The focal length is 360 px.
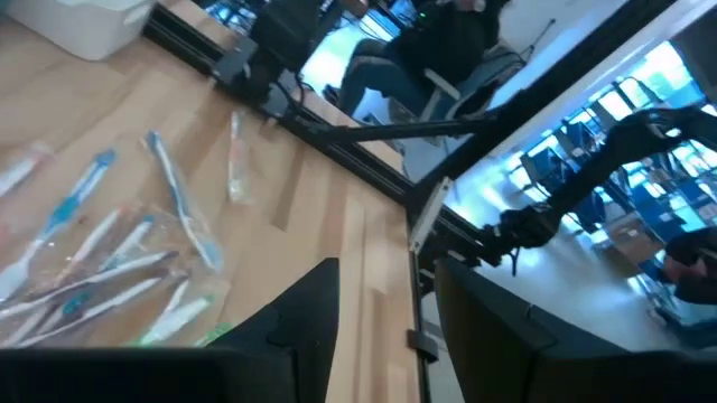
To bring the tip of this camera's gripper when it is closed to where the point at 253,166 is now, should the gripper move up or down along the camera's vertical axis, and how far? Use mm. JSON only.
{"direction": "up", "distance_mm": 74}

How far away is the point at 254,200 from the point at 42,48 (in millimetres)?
286

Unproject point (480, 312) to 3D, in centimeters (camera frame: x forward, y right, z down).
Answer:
(7.6, 2.5, 2.3)

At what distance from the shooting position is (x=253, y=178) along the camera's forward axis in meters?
0.500

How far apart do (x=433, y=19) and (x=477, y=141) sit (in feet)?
4.880

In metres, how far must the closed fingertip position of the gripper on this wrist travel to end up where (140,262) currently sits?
0.314

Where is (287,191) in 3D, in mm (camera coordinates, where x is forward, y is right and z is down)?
(530, -107, -19)

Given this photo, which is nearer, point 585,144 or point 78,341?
point 78,341

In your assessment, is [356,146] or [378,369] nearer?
[378,369]

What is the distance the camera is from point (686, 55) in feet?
12.440

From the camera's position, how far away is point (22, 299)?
265 mm

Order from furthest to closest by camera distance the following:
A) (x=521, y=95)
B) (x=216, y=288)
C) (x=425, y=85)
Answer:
(x=425, y=85)
(x=521, y=95)
(x=216, y=288)

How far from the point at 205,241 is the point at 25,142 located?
18.2cm

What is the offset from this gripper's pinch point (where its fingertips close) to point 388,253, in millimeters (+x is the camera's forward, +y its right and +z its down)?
(490, 35, 61)

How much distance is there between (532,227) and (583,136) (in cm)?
401.5

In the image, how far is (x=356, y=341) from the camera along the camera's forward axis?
448mm

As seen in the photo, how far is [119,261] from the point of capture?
1.062ft

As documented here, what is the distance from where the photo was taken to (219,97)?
21.80 inches

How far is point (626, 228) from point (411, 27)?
4.242m

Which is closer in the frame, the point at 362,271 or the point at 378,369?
the point at 378,369

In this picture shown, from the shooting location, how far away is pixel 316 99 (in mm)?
751

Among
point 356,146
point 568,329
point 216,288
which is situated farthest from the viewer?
point 356,146

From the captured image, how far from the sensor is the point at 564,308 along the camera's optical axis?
3087mm

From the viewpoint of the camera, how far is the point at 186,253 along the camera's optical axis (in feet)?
1.218

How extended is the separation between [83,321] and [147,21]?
447 millimetres

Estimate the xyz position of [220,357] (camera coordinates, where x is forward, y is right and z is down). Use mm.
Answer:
(34, -13, 14)

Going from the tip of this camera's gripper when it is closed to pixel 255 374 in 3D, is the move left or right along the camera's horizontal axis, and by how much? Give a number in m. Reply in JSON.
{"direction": "left", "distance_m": 0.021}
